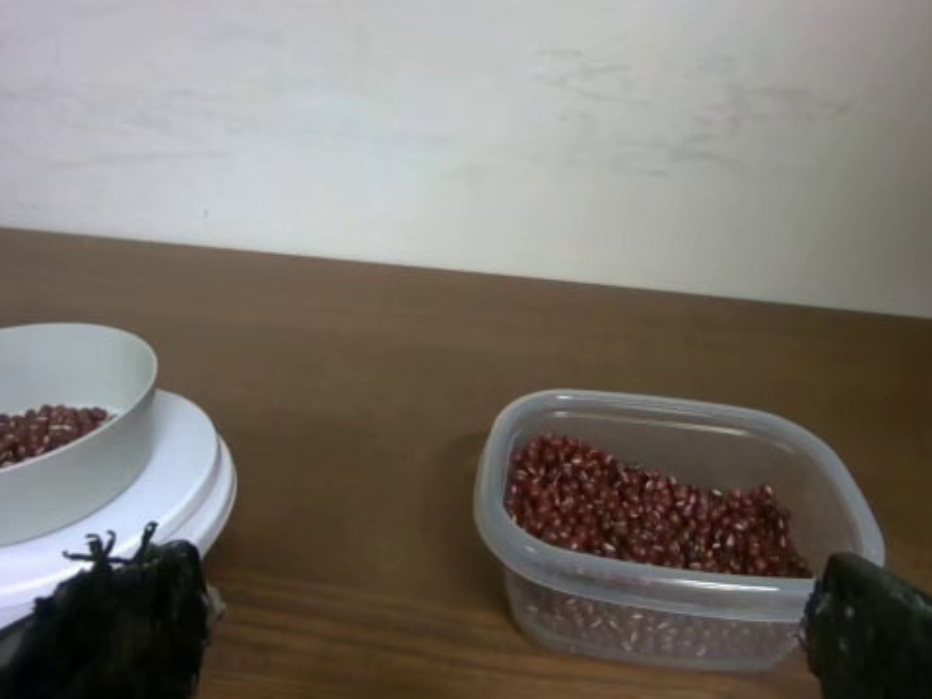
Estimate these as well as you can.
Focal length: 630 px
**For alignment with the bowl seen at [10, 369], is a rightward move of the end effector required? Return JSON.**
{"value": false}

**How far does the hand need to go straight ahead to be even with the bowl seen at [10, 369] (centimetres)? Return JSON.**
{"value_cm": 20.2}

